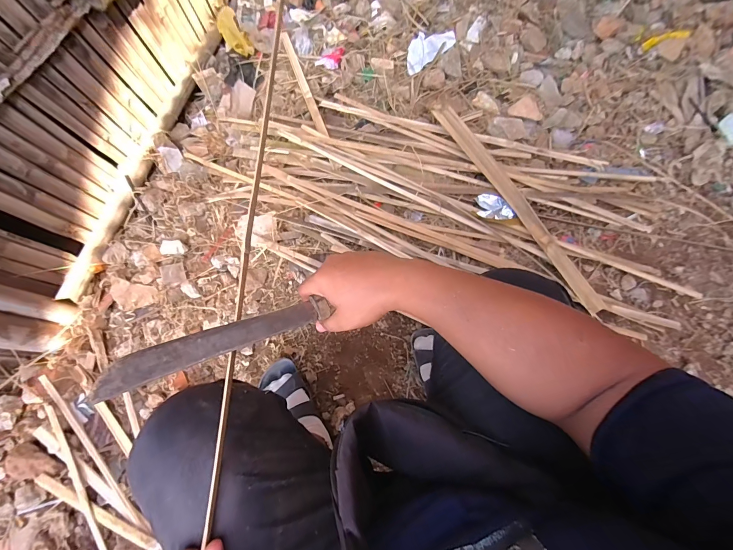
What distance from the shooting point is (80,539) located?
67.6 cm

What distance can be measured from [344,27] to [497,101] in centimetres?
56.5

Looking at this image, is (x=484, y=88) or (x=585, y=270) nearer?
(x=585, y=270)

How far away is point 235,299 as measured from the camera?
832 millimetres

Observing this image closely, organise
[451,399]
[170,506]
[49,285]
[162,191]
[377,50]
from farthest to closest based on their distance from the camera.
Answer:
[377,50]
[162,191]
[49,285]
[451,399]
[170,506]

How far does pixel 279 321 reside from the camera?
36.0cm

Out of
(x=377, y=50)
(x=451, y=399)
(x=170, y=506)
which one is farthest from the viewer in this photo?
(x=377, y=50)

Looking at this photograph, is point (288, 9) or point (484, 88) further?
point (288, 9)

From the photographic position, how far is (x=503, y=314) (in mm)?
303

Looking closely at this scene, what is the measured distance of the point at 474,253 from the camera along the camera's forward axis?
81.2 centimetres

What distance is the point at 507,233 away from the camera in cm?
82.6

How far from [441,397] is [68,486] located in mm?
815

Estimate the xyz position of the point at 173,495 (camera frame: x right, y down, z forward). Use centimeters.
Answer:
(-18.8, 21.5, 31.8)

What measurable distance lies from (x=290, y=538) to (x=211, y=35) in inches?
54.37

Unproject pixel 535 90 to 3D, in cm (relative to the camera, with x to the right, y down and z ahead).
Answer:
(47.6, -51.9, 92.1)

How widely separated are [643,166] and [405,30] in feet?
2.64

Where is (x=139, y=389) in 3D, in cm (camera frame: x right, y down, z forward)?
(-51.3, 25.9, 73.6)

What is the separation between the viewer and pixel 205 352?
1.055ft

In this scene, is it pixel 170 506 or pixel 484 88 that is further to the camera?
pixel 484 88

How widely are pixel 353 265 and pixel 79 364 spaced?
782mm

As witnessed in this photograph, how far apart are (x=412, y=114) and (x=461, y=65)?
9.36 inches

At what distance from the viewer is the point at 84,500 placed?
25.89 inches

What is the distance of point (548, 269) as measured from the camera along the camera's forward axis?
2.572 feet
